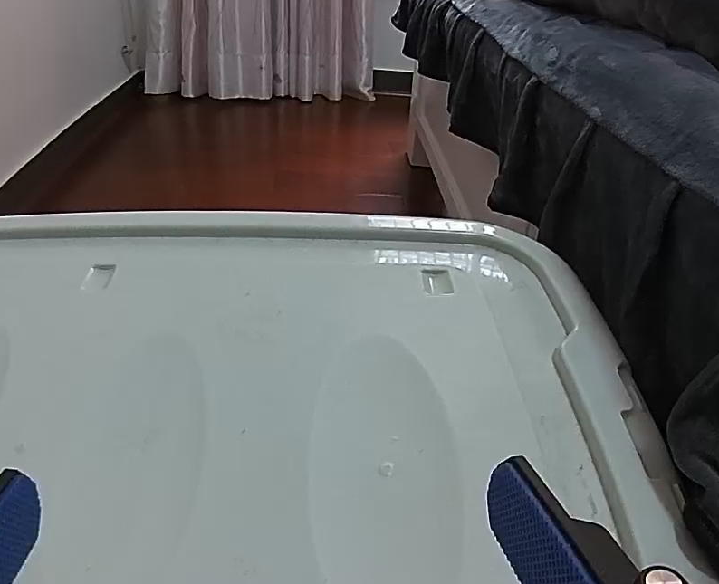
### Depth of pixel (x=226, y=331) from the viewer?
Roughly 31.2 cm.

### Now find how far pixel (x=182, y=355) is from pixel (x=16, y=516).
Roughly 21.3 cm.

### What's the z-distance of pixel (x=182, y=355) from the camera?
Roughly 29.3 cm.

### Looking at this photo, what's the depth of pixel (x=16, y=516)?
Roughly 8.2 cm.

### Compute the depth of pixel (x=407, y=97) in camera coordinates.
Roughly 203.7 cm.

